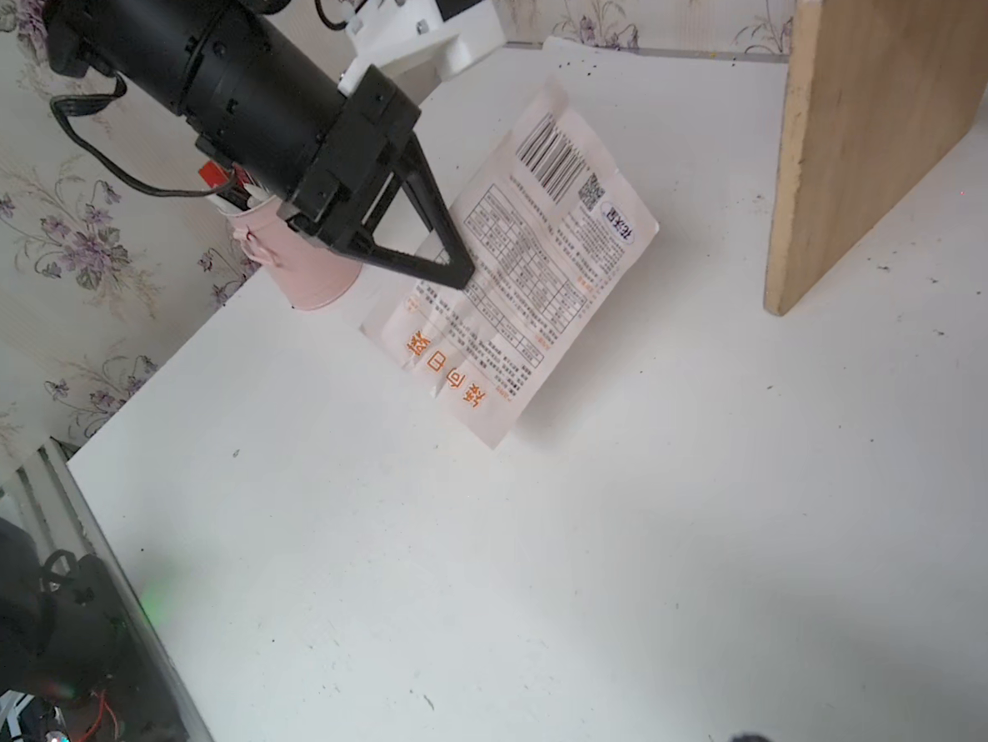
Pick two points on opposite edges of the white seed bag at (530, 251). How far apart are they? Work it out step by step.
Physical span: about 16.7 cm
Endpoints: (427, 386), (608, 151)
Span in the image = sqrt((608 - 427)^2 + (386 - 151)^2) = 297 px
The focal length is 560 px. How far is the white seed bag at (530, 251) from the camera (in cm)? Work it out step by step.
Distance = focal length * physical span / span in the image = 560 * 16.7 / 297 = 31.5 cm
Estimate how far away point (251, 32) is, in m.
0.234
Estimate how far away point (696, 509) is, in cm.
33.5
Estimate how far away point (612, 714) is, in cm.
29.8
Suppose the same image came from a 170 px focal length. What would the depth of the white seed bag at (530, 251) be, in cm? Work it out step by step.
Distance = focal length * physical span / span in the image = 170 * 16.7 / 297 = 9.6 cm
